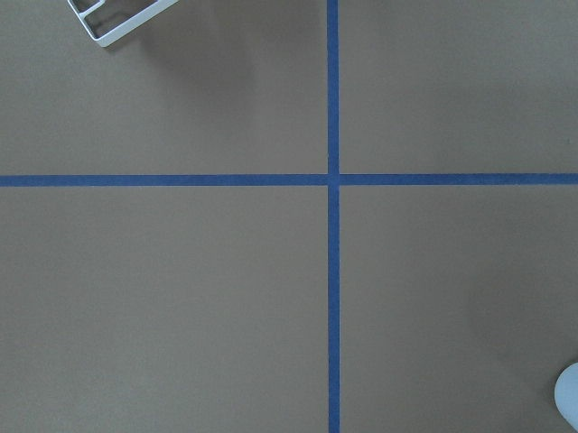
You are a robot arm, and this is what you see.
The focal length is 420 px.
**Question:** How far from the camera would you say the spot at 178,224 is?
[1] 6.7 in [2] 14.6 in
**Answer:** [2] 14.6 in

**Question:** depth from camera for the spot at 288,110
[1] 22.6 in [2] 14.6 in [3] 6.0 in [4] 9.4 in
**Answer:** [2] 14.6 in

**Question:** Find the distance between the spot at 77,420 and the camera.
[1] 14.6 in [2] 24.9 in [3] 8.6 in
**Answer:** [1] 14.6 in

**Question:** Depth estimate for the spot at 106,87, please.
[1] 14.7 in [2] 6.8 in
**Answer:** [1] 14.7 in

**Question:** Give an estimate of the distance between the spot at 178,224 and the spot at 411,140.
[1] 18.3 in [2] 8.6 in [3] 4.0 in
**Answer:** [2] 8.6 in

